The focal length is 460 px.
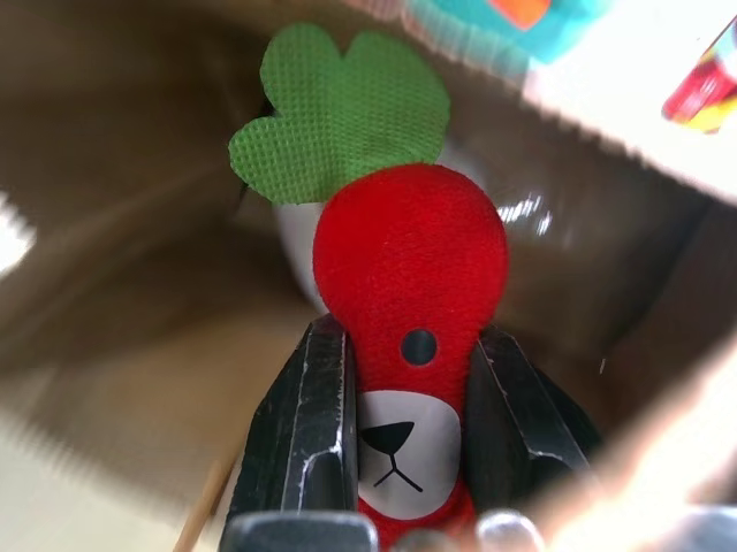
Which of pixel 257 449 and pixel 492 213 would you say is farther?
pixel 492 213

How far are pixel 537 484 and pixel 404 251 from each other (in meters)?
0.039

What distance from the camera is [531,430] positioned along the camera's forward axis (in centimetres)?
6.2

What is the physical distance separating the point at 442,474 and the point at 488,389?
0.023 metres

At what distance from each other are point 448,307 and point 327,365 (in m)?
0.023

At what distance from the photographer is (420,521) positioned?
8.5 centimetres

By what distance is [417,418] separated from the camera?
0.080 meters

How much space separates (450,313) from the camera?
0.078 m

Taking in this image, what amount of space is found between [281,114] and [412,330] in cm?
5.3

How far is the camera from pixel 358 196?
8.3 centimetres

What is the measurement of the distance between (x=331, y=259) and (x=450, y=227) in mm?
23

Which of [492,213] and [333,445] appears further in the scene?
[492,213]

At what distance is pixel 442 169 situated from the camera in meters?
0.086

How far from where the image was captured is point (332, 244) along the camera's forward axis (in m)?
0.085

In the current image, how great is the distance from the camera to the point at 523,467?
0.202 feet

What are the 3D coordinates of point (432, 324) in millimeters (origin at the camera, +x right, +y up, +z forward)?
(12, -8, 77)

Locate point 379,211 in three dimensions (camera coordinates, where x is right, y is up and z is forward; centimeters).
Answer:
(0.3, 1.2, 7.8)

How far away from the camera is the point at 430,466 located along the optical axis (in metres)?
0.082

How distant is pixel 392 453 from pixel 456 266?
36 mm

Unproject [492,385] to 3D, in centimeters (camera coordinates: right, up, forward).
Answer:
(2.0, -1.7, 7.0)

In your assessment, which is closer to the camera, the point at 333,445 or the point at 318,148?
the point at 333,445
